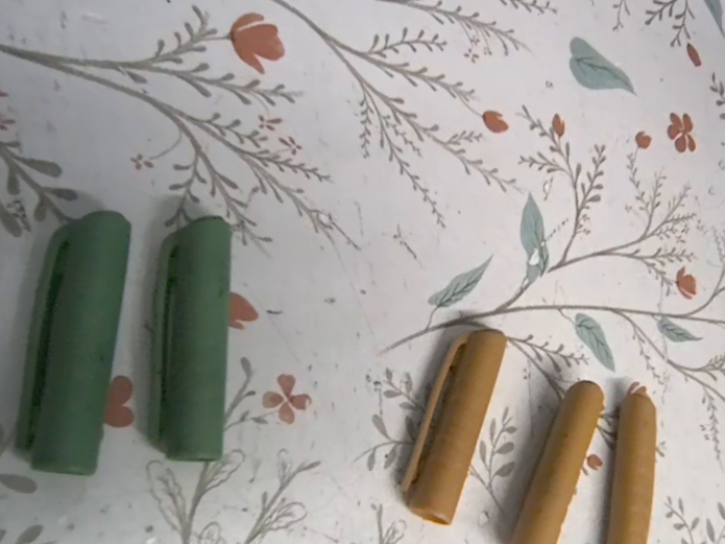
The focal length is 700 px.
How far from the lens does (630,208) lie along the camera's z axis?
260mm

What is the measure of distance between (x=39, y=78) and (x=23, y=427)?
8.0 centimetres

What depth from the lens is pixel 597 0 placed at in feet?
0.919

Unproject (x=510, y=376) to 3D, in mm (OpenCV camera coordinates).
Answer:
(49, 32, 221)

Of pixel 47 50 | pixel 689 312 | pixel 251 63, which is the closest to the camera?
pixel 47 50

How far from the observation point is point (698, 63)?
0.295 m

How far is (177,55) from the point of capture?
20.9 cm

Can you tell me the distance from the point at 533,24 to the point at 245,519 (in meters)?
0.189

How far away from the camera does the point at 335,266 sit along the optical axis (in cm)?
20.9

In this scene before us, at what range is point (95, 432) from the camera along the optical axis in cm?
16.7

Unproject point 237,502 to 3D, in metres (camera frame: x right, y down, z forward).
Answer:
(-0.031, 0.056, 0.181)

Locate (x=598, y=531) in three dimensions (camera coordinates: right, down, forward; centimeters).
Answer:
(7.9, 8.1, 21.7)

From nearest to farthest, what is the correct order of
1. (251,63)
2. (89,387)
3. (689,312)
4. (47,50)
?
1. (89,387)
2. (47,50)
3. (251,63)
4. (689,312)

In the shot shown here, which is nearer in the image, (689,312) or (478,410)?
(478,410)

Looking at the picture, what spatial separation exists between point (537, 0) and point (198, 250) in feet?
0.523

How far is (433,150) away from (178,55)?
3.03 inches

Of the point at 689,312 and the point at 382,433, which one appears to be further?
the point at 689,312

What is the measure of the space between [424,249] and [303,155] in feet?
0.143

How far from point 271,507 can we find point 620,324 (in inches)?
5.41

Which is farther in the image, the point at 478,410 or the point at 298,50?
the point at 298,50

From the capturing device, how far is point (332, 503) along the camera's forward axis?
0.189m

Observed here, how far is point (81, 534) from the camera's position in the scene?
6.59 inches

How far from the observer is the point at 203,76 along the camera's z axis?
0.210m
